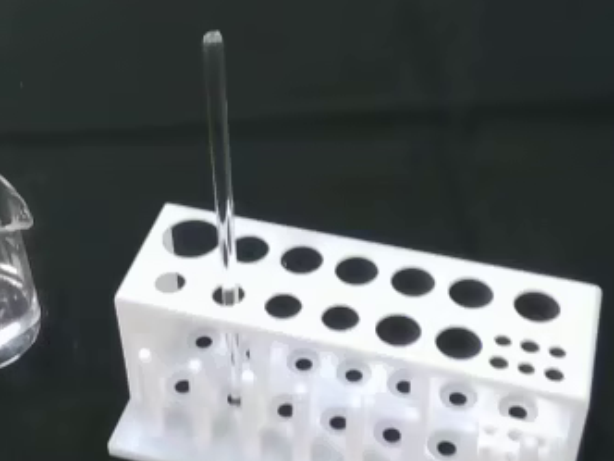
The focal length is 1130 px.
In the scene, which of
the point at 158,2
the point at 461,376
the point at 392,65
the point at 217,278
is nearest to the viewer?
the point at 461,376

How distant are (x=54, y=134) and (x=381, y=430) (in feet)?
1.096

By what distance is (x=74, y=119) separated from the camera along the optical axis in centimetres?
79.5

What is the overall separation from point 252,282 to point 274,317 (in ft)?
0.084

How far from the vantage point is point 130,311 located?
559mm

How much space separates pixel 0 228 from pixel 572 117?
41.0 centimetres

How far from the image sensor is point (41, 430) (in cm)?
60.4

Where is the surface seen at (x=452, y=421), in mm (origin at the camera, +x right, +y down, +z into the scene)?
(68, 90, 541)

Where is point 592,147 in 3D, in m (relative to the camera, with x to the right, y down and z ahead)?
(0.192, -0.056, 0.767)

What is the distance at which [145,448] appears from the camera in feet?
1.936

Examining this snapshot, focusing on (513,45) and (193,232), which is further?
(513,45)

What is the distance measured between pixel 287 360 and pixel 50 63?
0.390 metres

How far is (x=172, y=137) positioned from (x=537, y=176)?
24.7cm

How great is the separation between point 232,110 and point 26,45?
184 mm

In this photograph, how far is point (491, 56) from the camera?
84.5 cm

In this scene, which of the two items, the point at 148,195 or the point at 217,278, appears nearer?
the point at 217,278

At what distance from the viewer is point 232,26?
2.878ft

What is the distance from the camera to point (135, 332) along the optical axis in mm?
570

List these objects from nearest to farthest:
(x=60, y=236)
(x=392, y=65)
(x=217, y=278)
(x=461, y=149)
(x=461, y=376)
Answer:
(x=461, y=376) → (x=217, y=278) → (x=60, y=236) → (x=461, y=149) → (x=392, y=65)

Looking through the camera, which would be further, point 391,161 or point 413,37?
point 413,37

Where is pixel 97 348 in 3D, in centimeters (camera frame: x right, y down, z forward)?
(-12.0, 6.8, 64.5)

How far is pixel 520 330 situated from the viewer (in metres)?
0.536

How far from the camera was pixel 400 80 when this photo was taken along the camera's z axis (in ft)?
2.701
